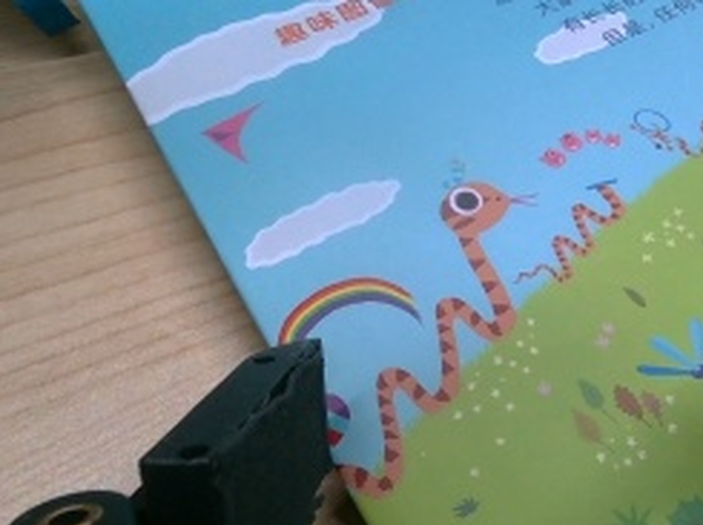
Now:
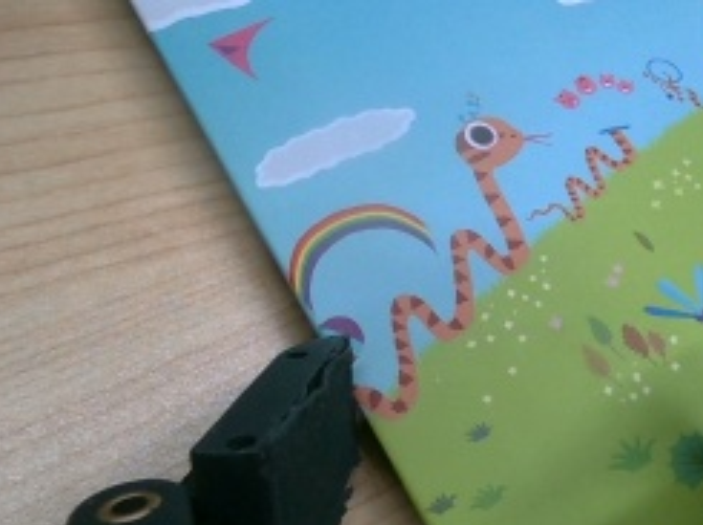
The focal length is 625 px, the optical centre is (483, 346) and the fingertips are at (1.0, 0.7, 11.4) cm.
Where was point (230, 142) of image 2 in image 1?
[222, 225]
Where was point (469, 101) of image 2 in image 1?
[453, 168]
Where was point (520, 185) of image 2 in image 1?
[506, 248]
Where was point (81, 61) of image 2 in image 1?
[104, 174]
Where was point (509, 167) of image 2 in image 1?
[495, 231]
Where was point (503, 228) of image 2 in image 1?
[489, 293]
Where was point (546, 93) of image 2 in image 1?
[531, 153]
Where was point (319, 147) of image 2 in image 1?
[307, 224]
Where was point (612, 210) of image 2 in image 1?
[601, 268]
